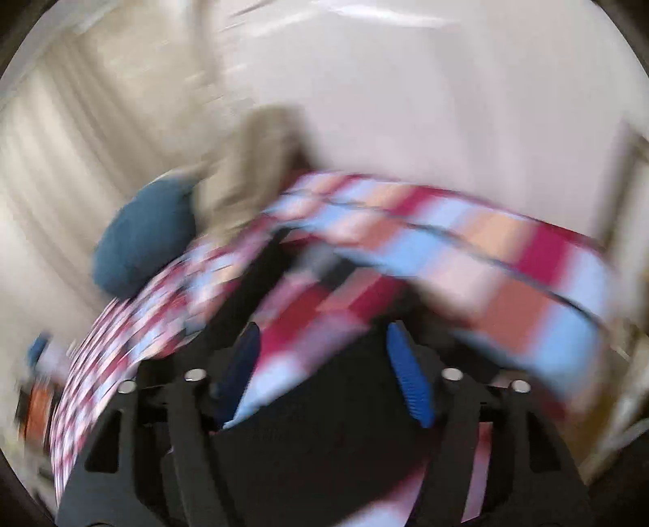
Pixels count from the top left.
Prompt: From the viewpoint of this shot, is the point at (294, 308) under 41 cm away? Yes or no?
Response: Yes.

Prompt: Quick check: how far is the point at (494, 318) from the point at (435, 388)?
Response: My estimate is 13.8 cm.

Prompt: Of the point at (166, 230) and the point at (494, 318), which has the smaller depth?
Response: I'd say the point at (494, 318).

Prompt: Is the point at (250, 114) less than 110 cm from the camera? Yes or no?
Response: Yes.

